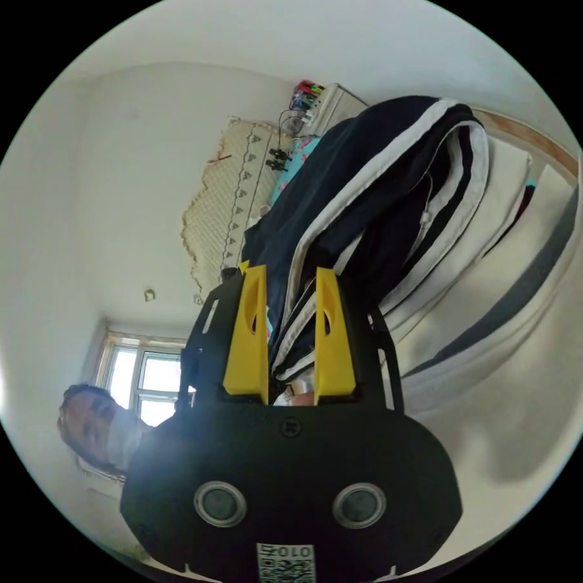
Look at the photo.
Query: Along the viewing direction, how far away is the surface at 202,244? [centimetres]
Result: 189.4
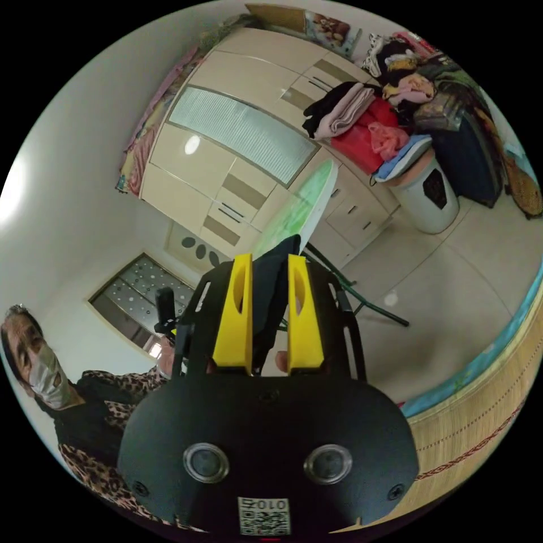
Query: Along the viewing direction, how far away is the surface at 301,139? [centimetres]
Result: 101.9
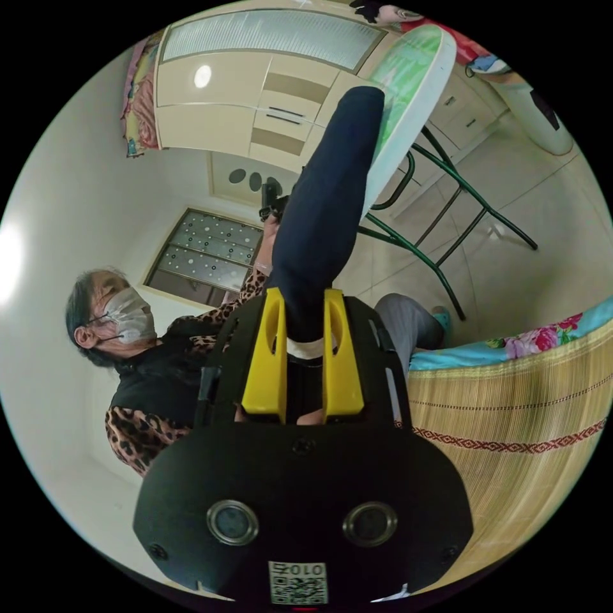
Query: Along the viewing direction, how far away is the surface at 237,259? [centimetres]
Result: 268.7
